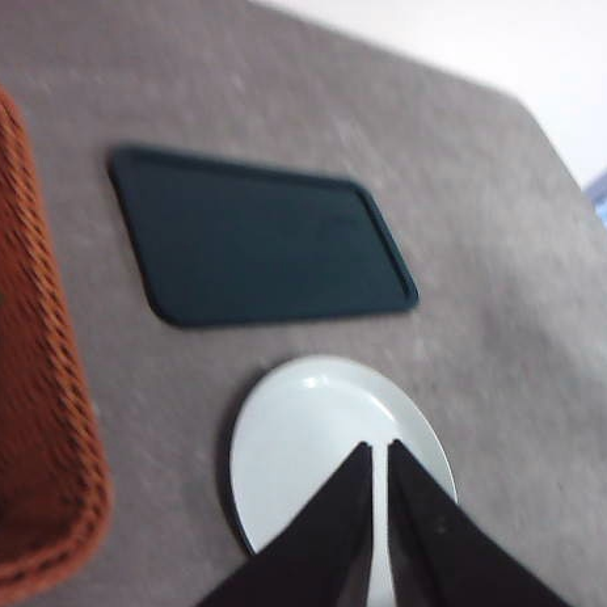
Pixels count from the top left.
1. After flipping this image so left swaps with right, is the basket at column 32, row 490 on the right or left?
right
2. Should the camera pan right to bring the basket at column 32, row 490 to the centre of the shot?
no
